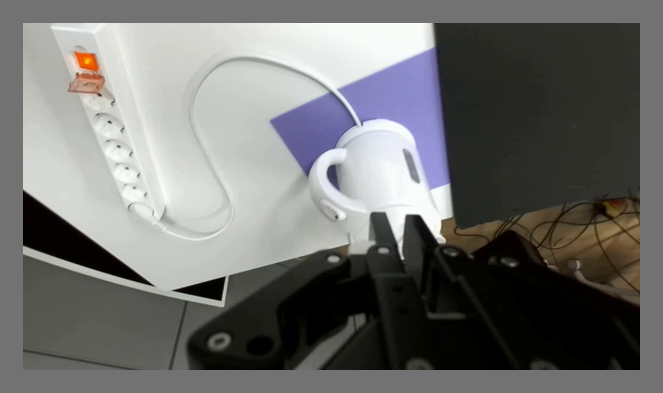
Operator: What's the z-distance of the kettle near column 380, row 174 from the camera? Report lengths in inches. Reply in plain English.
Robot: Close to 18.1 inches.
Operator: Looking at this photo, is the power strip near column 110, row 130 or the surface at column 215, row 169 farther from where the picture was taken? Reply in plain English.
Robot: It's the surface at column 215, row 169.
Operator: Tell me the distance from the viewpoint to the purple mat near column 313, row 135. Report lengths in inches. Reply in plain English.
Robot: Approximately 21.8 inches.
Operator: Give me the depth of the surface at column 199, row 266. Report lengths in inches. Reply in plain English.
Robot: It's about 30.6 inches away.
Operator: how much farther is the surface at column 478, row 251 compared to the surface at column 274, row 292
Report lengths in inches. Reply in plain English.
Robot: Just about 74.6 inches.
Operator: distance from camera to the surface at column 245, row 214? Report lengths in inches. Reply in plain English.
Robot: Somewhere near 26.5 inches.
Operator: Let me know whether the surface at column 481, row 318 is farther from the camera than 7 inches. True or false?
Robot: false
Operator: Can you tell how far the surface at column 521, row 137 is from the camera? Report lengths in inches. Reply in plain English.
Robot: Roughly 22.7 inches from the viewpoint.
